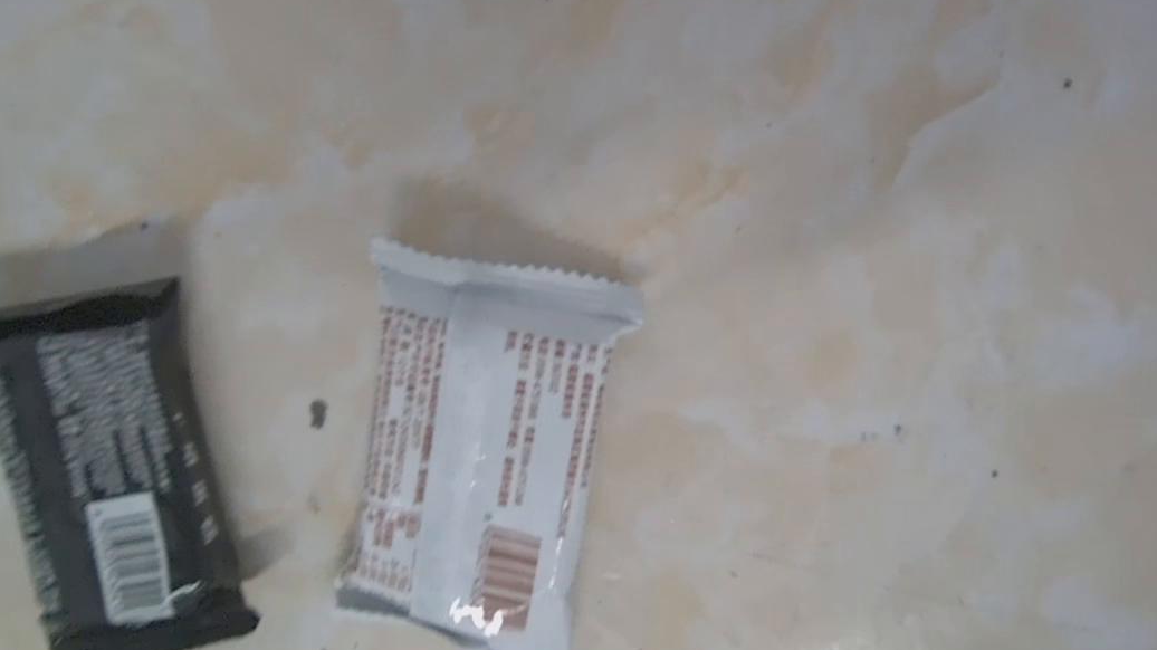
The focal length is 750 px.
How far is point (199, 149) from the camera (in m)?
0.159
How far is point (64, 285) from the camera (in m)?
0.166
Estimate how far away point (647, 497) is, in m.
0.164
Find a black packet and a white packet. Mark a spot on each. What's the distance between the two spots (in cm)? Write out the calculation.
Black packet: at (84, 380), depth ≈ 15.5 cm
White packet: at (494, 337), depth ≈ 15.1 cm
Gap across the image ≈ 8.5 cm
Depth gap = 15.5 − 15.1 = 0.4 cm
Distance = √(gap across the image² + depth gap²) = √(8.5² + 0.4²) = 8.5 cm
